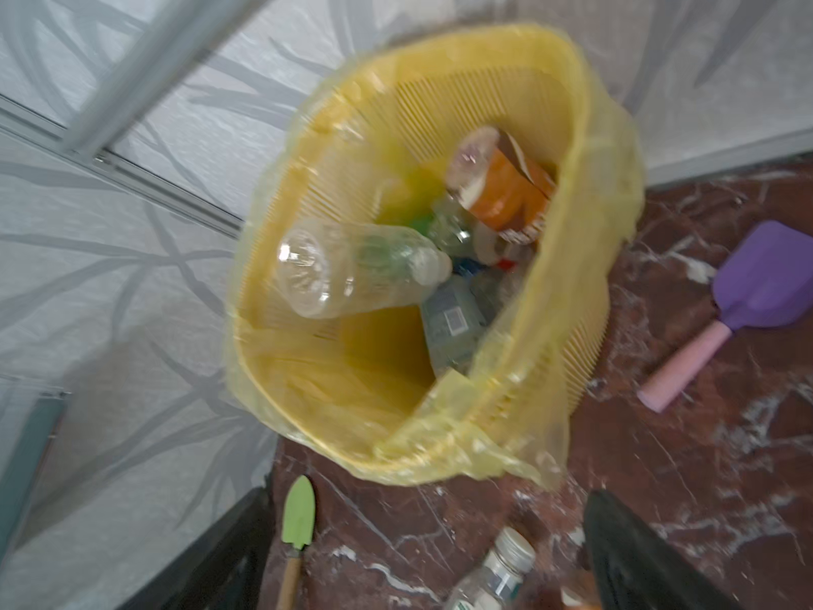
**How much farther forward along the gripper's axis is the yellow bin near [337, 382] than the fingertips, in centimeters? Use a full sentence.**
For the fingertips to be even with the yellow bin near [337, 382], the arm must advance 16 centimeters.

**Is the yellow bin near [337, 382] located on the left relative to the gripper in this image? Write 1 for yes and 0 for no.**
1

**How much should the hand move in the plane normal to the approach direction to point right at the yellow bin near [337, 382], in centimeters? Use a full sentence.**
It's 7 centimeters left and 8 centimeters down in the gripper's frame.

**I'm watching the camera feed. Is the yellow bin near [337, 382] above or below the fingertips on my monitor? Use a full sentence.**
The yellow bin near [337, 382] appears above the fingertips in the image.

